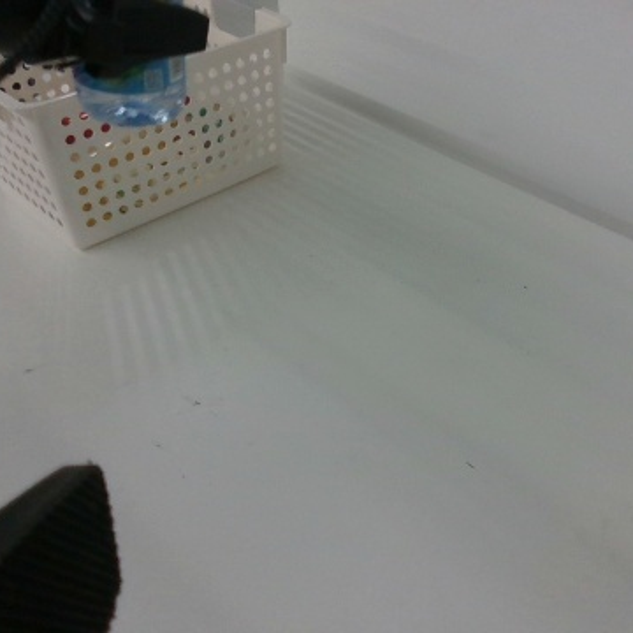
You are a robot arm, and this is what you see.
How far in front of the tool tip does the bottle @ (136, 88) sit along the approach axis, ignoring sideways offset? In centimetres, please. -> 36.6
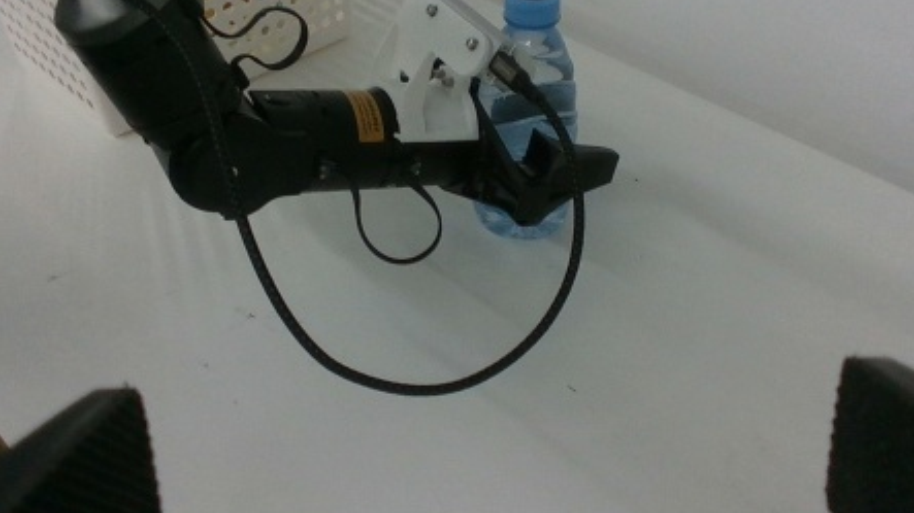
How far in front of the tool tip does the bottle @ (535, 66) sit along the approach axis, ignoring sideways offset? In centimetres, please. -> 43.0
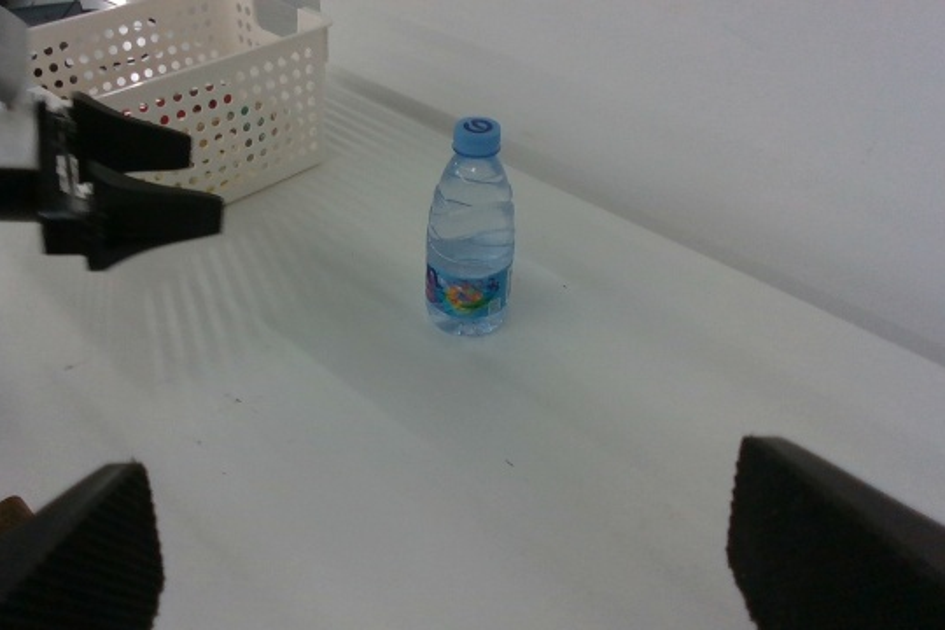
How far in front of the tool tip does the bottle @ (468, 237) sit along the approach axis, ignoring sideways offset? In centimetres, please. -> 43.9
